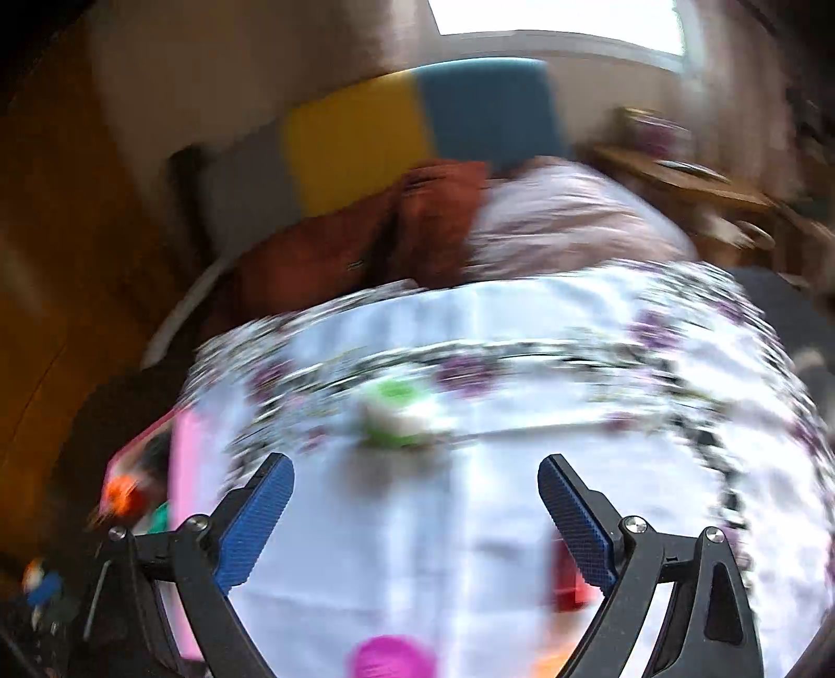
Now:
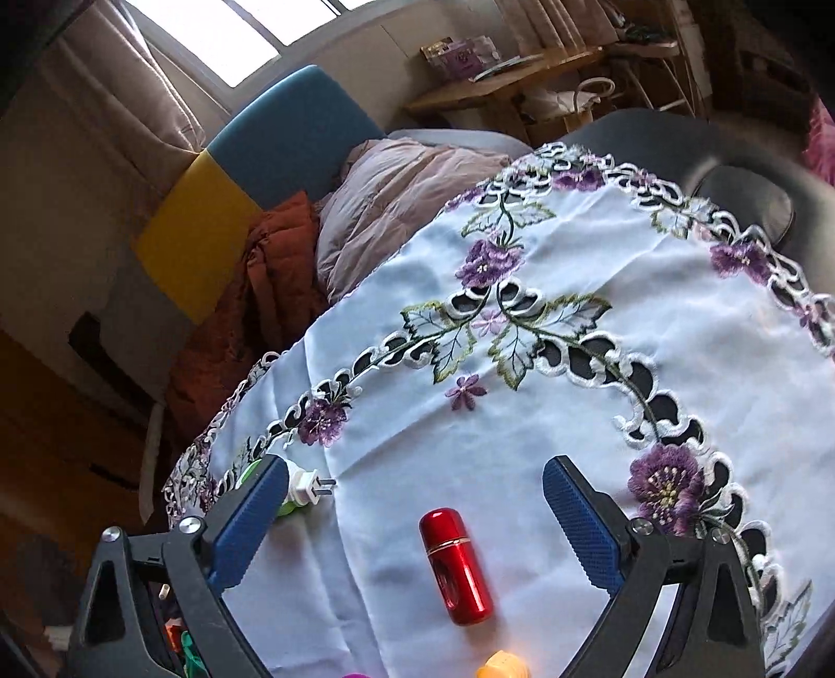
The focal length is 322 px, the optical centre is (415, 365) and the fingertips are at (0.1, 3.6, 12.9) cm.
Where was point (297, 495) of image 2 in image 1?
[418, 434]
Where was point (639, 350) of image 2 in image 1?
[735, 457]
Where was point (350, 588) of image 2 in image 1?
[443, 547]
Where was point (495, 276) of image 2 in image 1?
[654, 346]
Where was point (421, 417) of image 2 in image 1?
[572, 422]
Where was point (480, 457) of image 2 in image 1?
[613, 477]
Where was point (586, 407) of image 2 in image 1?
[693, 476]
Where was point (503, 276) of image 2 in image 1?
[660, 350]
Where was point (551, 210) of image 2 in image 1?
[712, 324]
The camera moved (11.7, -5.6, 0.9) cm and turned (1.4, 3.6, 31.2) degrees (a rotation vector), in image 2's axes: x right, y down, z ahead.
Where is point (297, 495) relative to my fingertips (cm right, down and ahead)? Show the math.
Same point in image 1: (418, 434)
Lens distortion: too large to triangulate
Estimated depth ≈ 22.8 cm
Right of the camera ≈ -9.3 cm
Down from the camera ≈ 10.3 cm
From the fingertips = (right, down, depth) - fingertips = (-9.3, 10.3, 22.8) - (0.1, 3.6, 12.9) = (-9.4, 6.7, 9.9) cm
Between the fingers? no
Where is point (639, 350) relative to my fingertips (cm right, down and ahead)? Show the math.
Same point in image 1: (735, 457)
Lens distortion: too large to triangulate
Estimated depth ≈ 16.6 cm
Right of the camera ≈ 14.1 cm
Down from the camera ≈ -0.9 cm
From the fingertips = (right, down, depth) - fingertips = (14.1, -0.9, 16.6) - (0.1, 3.6, 12.9) = (14.0, -4.5, 3.7) cm
Between the fingers? no
